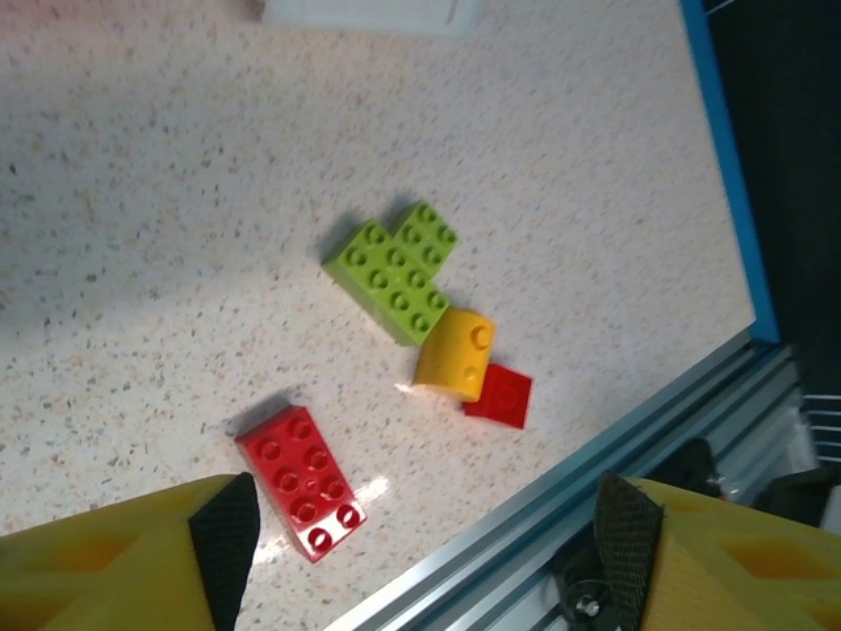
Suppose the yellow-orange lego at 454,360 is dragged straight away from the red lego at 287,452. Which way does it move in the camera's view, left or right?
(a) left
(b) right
(b)
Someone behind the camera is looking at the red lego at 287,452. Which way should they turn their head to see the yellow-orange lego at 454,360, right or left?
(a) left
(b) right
(b)
